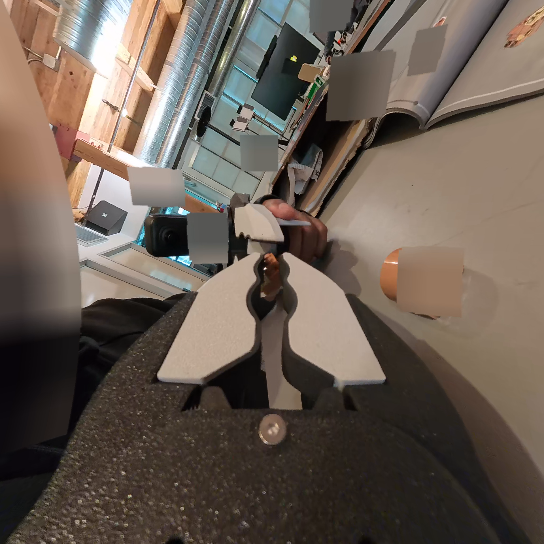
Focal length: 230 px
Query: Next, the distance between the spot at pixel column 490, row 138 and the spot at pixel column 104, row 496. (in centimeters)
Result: About 22.5 cm.
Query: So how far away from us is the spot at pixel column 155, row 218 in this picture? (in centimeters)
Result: Its depth is about 22.7 cm.
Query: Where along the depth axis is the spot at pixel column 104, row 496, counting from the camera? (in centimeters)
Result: About 4.0 cm.
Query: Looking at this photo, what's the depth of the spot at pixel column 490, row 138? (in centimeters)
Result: Roughly 13.9 cm from the viewpoint.
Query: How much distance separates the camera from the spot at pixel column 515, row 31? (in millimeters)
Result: Somewhere near 148 mm.
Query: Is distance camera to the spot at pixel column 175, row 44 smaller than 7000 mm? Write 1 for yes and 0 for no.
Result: 1
